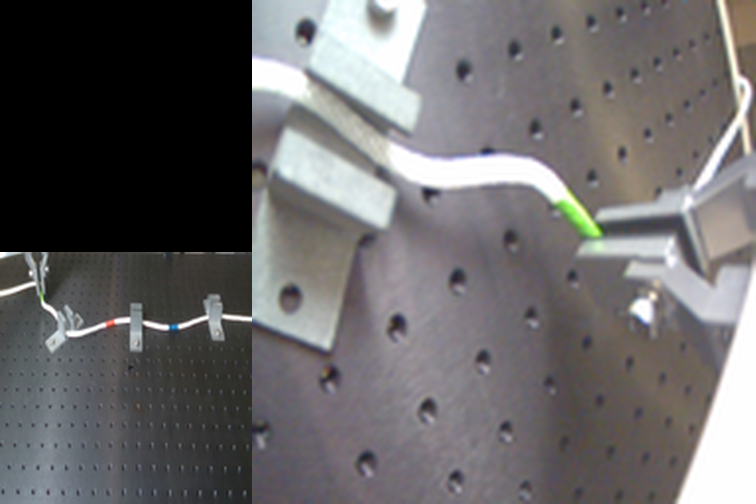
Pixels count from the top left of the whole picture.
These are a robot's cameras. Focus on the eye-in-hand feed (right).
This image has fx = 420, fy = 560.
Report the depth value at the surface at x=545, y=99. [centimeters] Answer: 16.2
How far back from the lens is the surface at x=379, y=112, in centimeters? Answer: 9.4
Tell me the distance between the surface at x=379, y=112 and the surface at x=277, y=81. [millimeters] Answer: 27
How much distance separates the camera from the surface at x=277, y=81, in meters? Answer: 0.087
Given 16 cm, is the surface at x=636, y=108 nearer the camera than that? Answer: No
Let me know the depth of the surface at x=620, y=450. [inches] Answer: 7.8
